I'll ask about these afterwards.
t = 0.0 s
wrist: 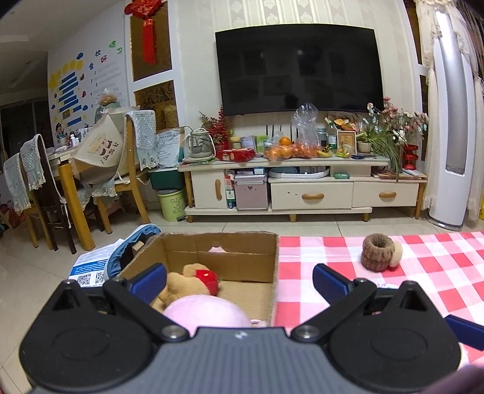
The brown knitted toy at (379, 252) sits 32.6 cm from the camera.
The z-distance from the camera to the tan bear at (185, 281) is 28.0 cm.
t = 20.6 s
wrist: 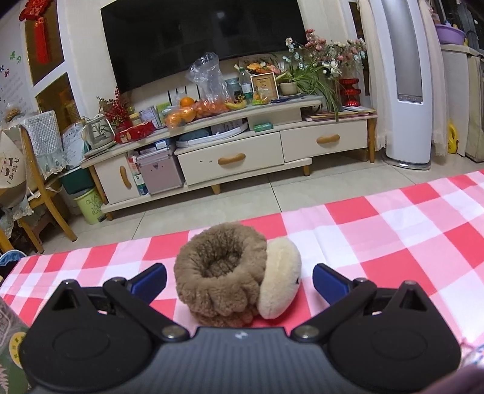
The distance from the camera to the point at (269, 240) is 20.6 cm.
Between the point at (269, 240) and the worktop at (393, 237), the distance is 11.8 cm.
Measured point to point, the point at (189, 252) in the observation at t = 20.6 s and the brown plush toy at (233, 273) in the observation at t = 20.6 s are 3.9 cm apart.
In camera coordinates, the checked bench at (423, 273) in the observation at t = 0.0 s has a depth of 30.3 cm.
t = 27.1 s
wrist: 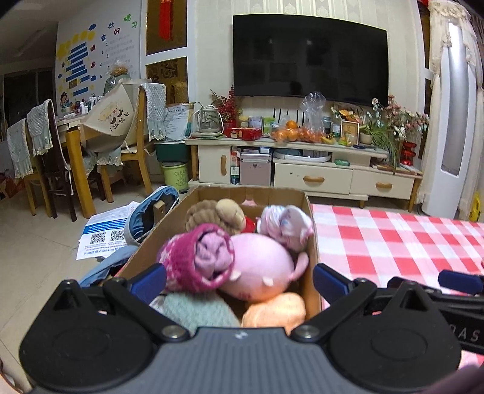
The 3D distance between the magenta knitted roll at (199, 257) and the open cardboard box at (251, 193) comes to 22.6 cm.
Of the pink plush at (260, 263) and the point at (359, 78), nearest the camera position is the pink plush at (260, 263).
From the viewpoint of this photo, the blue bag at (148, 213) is 54.5 cm away.
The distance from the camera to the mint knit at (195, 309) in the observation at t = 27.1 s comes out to 18.8 cm.
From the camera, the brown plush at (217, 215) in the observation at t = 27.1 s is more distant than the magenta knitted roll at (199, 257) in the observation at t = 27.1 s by 8.3 cm.
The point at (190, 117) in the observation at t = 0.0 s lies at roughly 149.8 cm from the camera.
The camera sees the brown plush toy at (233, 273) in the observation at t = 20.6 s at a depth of 12.4 cm.
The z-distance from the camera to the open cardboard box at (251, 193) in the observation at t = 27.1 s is 39.6 cm.
